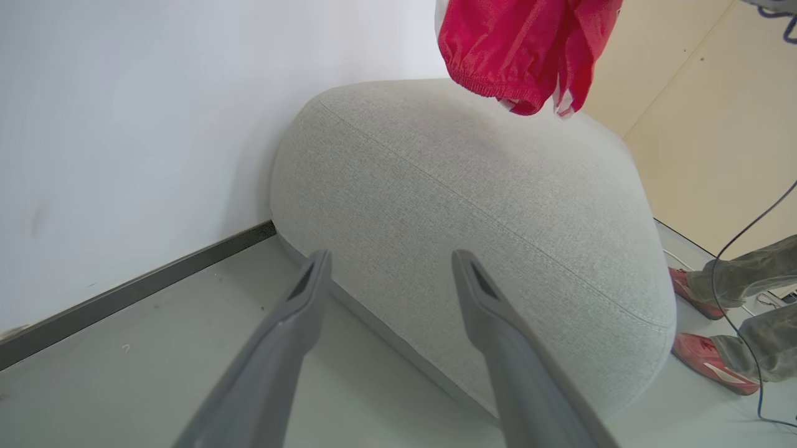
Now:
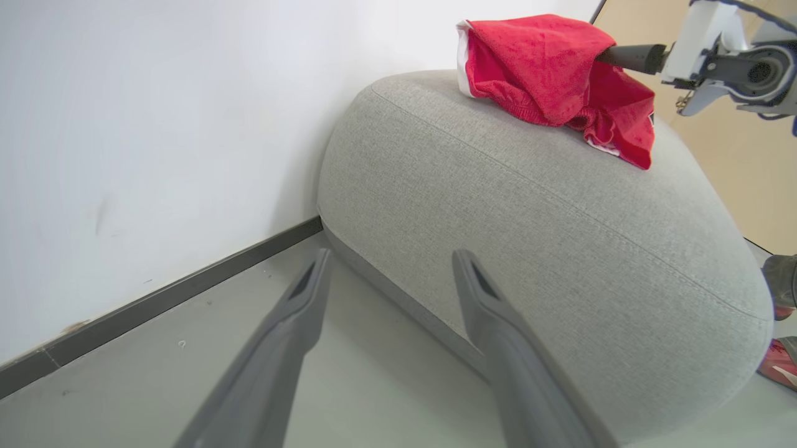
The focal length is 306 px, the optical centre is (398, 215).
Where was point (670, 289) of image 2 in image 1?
[578, 298]
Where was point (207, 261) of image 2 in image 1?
[153, 265]
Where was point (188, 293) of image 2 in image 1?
[134, 297]
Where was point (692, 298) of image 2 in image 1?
[597, 307]
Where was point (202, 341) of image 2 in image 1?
[146, 346]
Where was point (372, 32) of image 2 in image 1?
[322, 42]
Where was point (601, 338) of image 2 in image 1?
hidden
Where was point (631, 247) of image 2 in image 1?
[545, 260]
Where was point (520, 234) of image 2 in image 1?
[449, 245]
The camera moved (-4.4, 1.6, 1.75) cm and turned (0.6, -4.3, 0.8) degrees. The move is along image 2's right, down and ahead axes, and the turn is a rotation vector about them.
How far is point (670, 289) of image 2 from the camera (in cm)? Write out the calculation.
Same point in image 1: (578, 298)
Lens distortion: too large to triangulate
Depth ~ 26.4 cm
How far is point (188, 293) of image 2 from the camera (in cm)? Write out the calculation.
Same point in image 1: (134, 297)
Lens distortion: too large to triangulate
Depth ~ 44.3 cm
